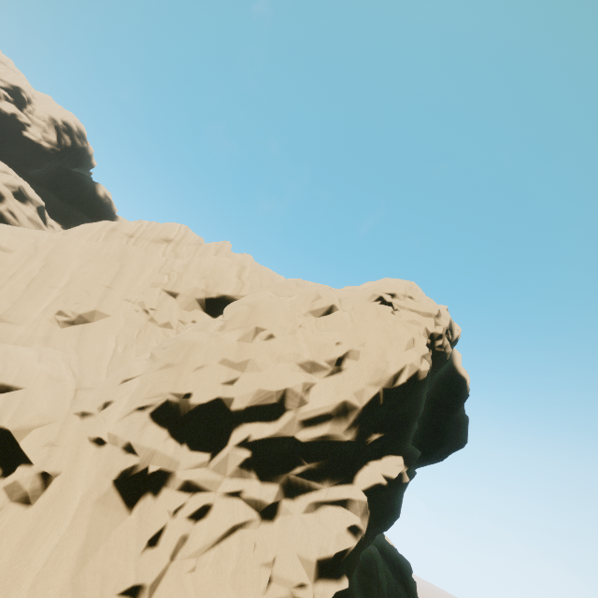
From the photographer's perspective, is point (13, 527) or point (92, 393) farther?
point (92, 393)

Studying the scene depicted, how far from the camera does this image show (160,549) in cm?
941

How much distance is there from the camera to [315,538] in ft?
33.4

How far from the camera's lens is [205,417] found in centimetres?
1130

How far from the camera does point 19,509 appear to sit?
8.91 m

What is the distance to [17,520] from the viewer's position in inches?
343

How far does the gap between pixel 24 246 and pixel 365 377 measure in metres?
21.9

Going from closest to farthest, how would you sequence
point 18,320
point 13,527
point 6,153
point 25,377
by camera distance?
point 13,527, point 25,377, point 18,320, point 6,153

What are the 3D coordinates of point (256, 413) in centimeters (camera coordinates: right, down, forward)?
(-164, 441, 1152)

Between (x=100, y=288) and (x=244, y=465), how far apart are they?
49.2 feet

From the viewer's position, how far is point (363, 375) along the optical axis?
12375 millimetres

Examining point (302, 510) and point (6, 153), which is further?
point (6, 153)

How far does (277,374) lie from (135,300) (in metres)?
12.7

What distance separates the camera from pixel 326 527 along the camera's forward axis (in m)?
10.5

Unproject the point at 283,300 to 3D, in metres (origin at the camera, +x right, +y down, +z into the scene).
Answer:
(-0.82, 0.07, 15.92)

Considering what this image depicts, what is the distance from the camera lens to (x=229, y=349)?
12.5 m

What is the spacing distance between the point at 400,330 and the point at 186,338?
9.89 metres

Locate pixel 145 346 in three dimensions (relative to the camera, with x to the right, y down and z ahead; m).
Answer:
(-8.39, 2.57, 16.31)

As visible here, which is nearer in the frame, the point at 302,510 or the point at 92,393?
the point at 302,510

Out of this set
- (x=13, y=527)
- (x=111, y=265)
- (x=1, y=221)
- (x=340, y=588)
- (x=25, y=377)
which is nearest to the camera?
(x=13, y=527)

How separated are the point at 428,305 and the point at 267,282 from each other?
11.0 m

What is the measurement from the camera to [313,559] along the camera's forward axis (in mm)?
9914

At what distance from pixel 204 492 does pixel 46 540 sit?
427 cm
